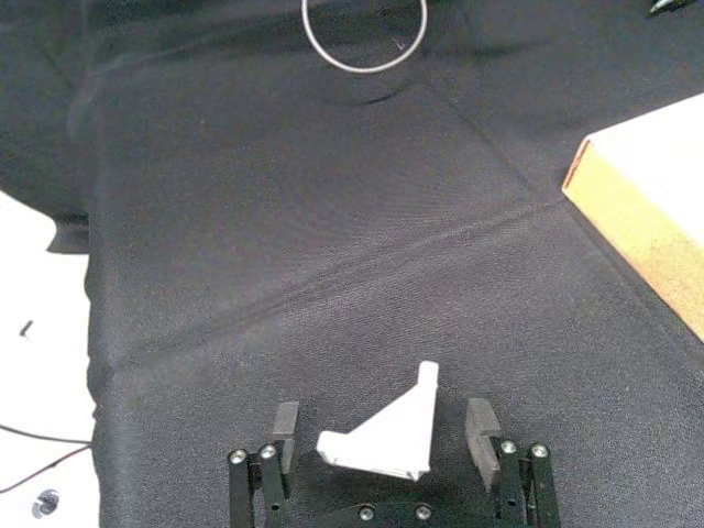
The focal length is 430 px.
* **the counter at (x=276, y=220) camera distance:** 25.8 cm
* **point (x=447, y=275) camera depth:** 23.1 cm
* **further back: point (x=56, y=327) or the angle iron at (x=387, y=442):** point (x=56, y=327)
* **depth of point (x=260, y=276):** 23.7 cm
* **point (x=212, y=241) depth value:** 25.3 cm
